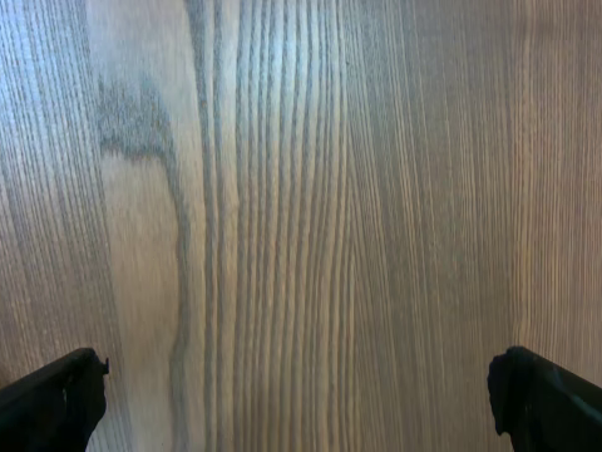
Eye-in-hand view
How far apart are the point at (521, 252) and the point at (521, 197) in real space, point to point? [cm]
4.0cm

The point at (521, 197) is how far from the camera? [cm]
28.8cm

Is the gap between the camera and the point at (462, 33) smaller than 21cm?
no

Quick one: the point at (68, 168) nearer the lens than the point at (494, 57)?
yes

